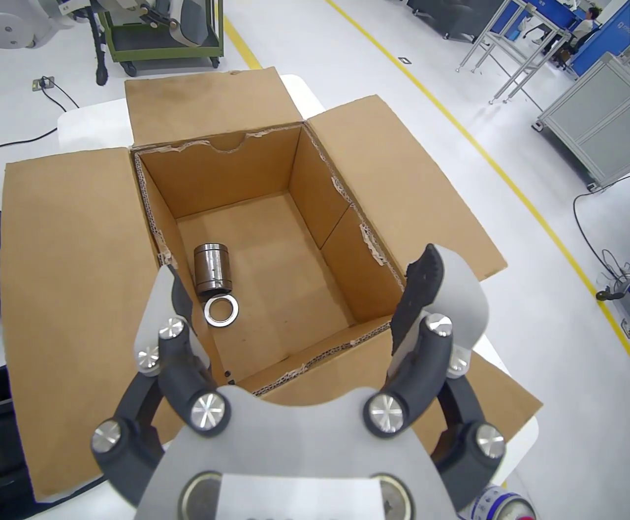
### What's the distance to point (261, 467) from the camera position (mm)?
49

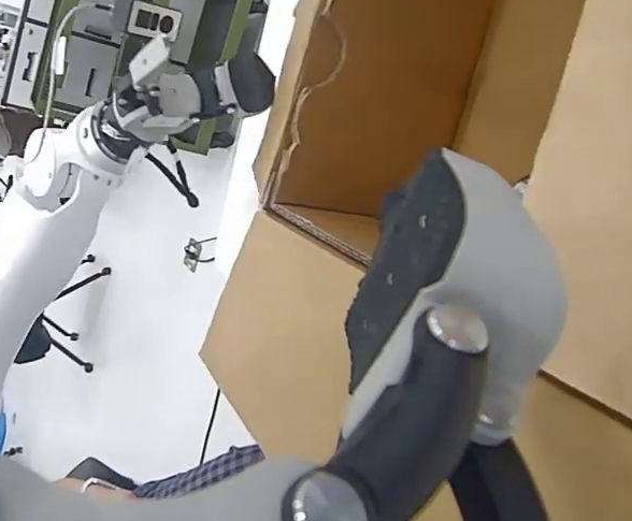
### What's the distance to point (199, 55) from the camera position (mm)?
1850

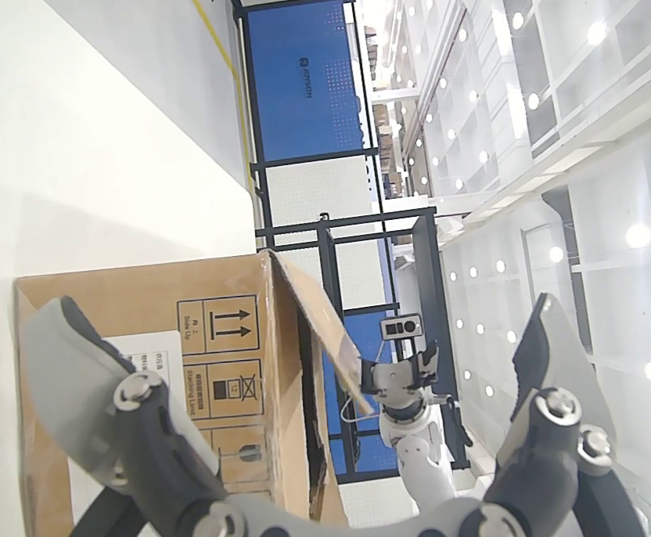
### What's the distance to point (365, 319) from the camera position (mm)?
3221

